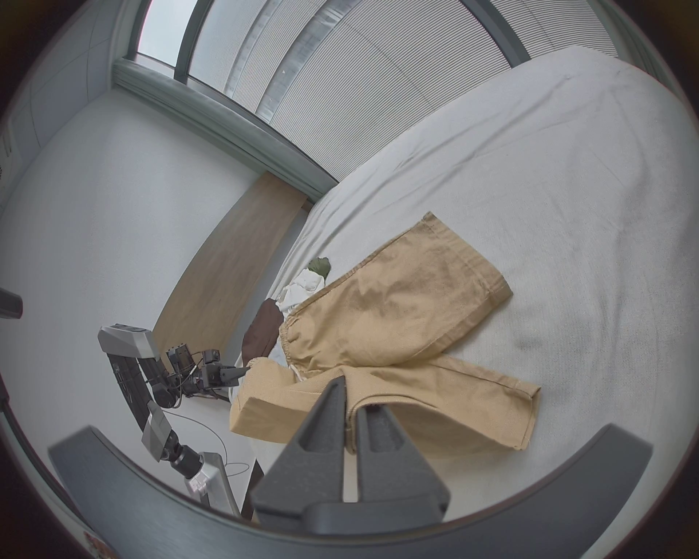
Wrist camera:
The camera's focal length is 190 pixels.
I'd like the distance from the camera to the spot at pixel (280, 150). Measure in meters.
1.065 m
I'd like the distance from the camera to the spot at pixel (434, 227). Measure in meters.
0.315 m
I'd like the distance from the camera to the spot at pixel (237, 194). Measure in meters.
1.145 m
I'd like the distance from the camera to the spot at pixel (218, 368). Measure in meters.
0.349 m
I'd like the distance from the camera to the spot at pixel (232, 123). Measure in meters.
0.884 m
